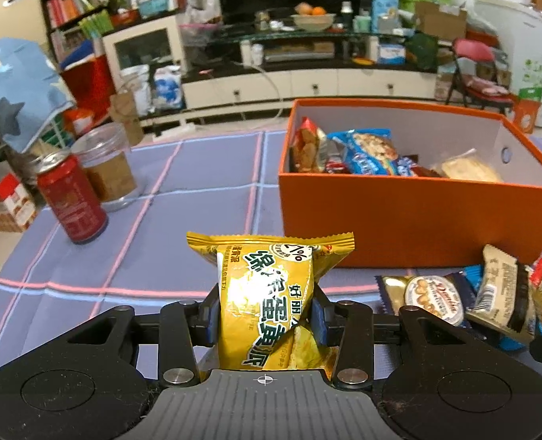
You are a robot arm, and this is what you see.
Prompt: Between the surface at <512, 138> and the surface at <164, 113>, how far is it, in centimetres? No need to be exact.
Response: 159 centimetres

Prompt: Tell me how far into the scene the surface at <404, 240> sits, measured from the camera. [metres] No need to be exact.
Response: 0.23 metres

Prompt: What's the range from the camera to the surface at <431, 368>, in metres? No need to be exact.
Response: 0.06 metres

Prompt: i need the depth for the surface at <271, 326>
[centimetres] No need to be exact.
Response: 11 centimetres

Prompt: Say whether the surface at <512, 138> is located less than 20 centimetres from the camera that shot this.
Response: no

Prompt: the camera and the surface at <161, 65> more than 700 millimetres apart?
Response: yes

